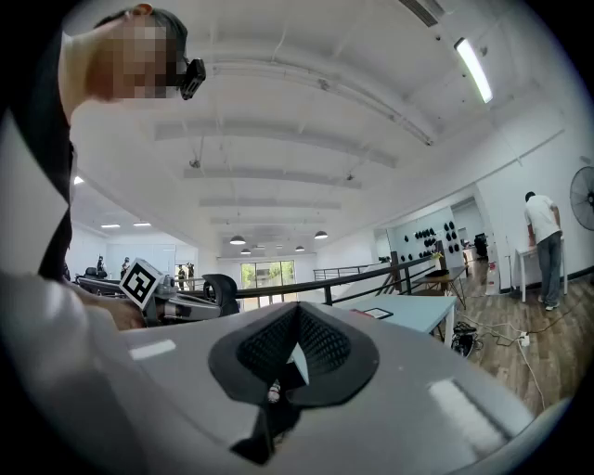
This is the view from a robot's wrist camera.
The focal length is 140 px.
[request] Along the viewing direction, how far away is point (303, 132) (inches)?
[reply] That's 100.5 in.
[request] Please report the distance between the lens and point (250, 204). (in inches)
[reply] Approximately 184.3 in.
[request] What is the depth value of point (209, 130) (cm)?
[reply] It's roughly 204.4 cm from the lens.
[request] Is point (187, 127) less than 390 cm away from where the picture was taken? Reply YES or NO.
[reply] YES.
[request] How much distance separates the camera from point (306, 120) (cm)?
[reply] 226.8 cm.
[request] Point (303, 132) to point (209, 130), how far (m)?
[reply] About 1.895 m, straight-line.
